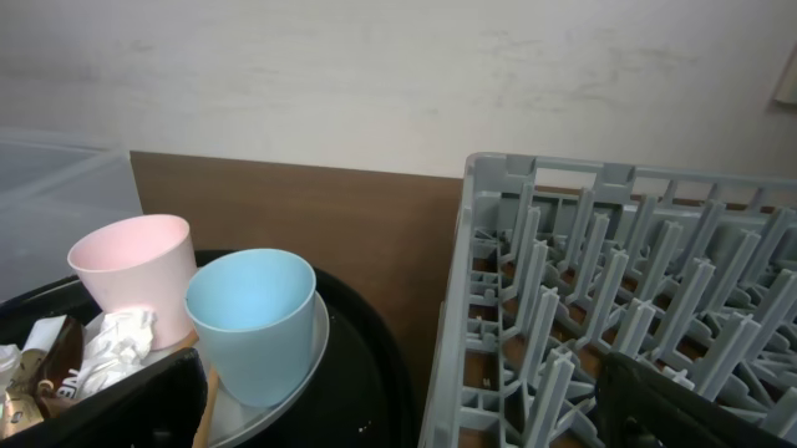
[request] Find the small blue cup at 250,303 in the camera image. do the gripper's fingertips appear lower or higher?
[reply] lower
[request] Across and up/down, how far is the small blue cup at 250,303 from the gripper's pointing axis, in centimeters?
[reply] left by 10.1, down by 9.5
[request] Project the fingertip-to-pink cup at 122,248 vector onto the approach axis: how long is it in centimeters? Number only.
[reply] 19.9
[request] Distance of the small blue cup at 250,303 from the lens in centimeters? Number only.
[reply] 27.9
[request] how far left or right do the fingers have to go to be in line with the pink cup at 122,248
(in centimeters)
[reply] left by 21.1
